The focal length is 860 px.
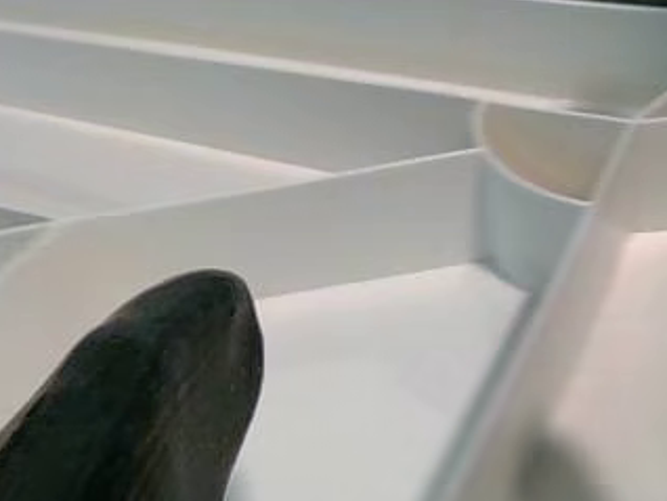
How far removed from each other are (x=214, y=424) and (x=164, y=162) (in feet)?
0.60

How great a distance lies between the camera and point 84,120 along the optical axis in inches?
11.45

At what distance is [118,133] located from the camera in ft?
0.92

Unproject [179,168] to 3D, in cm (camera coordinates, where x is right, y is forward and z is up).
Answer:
(-4.5, 25.9, 2.4)

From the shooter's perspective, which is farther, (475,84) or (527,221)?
(475,84)

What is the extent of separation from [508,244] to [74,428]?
0.14 meters

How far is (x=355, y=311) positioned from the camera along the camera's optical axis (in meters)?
0.20

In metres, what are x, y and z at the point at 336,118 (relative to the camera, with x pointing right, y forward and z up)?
(0.002, 0.237, 0.037)

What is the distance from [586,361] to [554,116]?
0.194 ft

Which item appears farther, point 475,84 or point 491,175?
point 475,84

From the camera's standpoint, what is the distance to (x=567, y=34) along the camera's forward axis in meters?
0.23

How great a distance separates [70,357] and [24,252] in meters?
0.12

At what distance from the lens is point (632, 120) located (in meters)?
0.19

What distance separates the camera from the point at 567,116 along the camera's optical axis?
0.647ft

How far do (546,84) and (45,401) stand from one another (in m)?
0.20

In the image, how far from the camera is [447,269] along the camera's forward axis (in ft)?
0.68

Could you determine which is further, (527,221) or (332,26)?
(332,26)

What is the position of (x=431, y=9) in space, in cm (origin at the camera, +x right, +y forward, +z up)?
(3.0, 25.6, 7.4)

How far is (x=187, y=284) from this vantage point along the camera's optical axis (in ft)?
0.32

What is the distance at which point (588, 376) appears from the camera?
0.576 ft

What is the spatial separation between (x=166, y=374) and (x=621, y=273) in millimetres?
143
